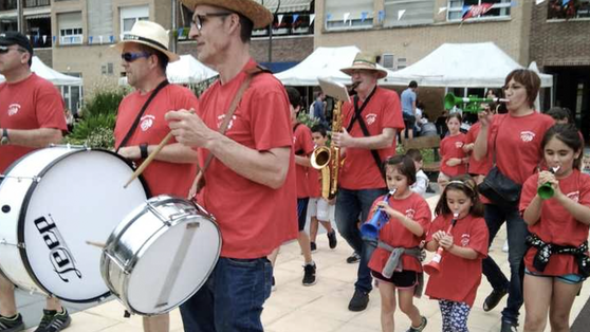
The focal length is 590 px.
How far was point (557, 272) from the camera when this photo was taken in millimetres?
3223

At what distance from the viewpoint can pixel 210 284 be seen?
2589mm

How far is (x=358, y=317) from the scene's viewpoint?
4865 mm

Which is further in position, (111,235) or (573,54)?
(573,54)

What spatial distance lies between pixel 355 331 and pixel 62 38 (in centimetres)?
3546

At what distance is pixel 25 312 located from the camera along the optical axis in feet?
15.9

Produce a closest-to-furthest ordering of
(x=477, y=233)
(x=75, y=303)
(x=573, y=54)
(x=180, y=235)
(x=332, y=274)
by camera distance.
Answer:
1. (x=180, y=235)
2. (x=75, y=303)
3. (x=477, y=233)
4. (x=332, y=274)
5. (x=573, y=54)

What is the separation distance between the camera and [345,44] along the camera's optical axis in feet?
83.1

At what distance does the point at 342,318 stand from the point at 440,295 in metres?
1.28

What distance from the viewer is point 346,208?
5150mm

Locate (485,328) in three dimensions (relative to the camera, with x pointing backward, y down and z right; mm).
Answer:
(-4673, 1294, 1522)

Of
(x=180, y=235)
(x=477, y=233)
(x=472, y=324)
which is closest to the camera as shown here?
(x=180, y=235)

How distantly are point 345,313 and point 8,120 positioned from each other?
2.99 metres

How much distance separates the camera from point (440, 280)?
3.79 meters

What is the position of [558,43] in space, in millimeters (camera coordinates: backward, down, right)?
(-21175, -4369, 9448)

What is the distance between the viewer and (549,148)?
332cm

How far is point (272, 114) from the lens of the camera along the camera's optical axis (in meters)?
2.38

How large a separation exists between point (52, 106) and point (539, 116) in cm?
340

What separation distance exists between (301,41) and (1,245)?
25346 millimetres

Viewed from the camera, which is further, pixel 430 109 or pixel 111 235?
pixel 430 109

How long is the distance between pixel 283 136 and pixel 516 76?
7.95 ft

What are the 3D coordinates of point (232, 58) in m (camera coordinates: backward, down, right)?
(-2.55, -0.46, -0.27)

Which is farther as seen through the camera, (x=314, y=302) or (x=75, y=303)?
(x=314, y=302)
